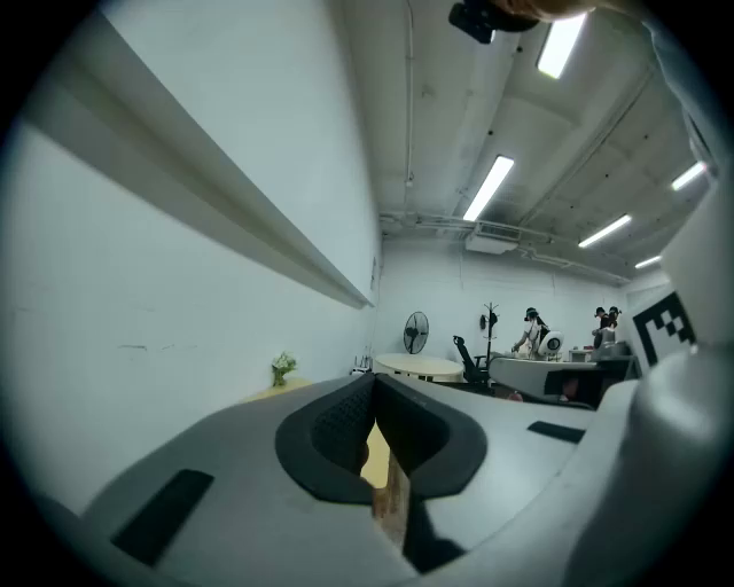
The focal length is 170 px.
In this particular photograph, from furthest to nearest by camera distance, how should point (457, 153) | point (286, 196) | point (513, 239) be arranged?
point (513, 239)
point (457, 153)
point (286, 196)

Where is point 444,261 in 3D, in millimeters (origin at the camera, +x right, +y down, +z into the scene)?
(1658, -657, 3608)

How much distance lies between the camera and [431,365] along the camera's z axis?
1.801 metres

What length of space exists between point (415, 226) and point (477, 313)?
7.415ft

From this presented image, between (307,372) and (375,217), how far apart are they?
2.352 metres

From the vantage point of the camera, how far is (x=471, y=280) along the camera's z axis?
3.482 meters

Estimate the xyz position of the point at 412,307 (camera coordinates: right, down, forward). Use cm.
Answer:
(89.4, 33.5, 351.1)

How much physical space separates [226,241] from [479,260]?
432.6 cm

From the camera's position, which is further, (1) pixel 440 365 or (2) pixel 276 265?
(1) pixel 440 365

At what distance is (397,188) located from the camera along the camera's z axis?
90.98 inches

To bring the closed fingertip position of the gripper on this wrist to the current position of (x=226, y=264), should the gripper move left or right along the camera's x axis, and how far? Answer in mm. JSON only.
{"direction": "left", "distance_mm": 484}

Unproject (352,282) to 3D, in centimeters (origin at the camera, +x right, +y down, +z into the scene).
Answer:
(-15.2, -8.5, 159.6)

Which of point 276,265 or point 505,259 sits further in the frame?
point 505,259

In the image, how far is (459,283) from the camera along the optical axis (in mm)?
3497

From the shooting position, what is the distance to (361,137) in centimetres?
132.8

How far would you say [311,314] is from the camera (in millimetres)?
1182

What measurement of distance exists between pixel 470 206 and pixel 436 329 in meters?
2.361

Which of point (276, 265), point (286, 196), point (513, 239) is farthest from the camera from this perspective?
point (513, 239)

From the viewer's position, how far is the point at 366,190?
1.807 m

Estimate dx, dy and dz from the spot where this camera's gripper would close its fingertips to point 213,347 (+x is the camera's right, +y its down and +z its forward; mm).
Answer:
(-527, 135, 340)

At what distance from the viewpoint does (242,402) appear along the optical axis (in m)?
0.560

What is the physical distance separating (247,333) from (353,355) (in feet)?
7.406

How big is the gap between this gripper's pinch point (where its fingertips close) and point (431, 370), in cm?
169.7

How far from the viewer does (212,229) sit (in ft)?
1.323

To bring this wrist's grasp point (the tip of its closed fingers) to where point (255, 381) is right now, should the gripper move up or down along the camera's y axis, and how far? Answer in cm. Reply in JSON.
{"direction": "down", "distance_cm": 35.2}

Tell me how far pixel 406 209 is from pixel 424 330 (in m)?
2.251
